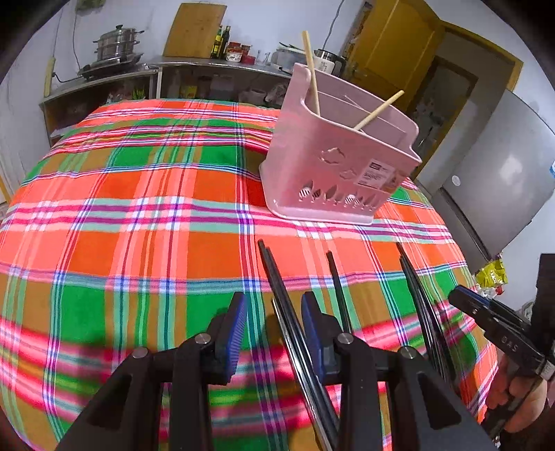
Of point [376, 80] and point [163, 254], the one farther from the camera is point [376, 80].
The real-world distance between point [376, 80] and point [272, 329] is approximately 180.3 centimeters.
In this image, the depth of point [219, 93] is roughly 115.7 centimeters.
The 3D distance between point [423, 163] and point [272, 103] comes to 236.2 centimeters.
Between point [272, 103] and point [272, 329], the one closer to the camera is point [272, 329].
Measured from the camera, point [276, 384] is 12.2 centimeters away.
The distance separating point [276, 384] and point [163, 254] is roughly 12.8 centimeters.
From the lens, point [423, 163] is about 234.3 centimeters away.
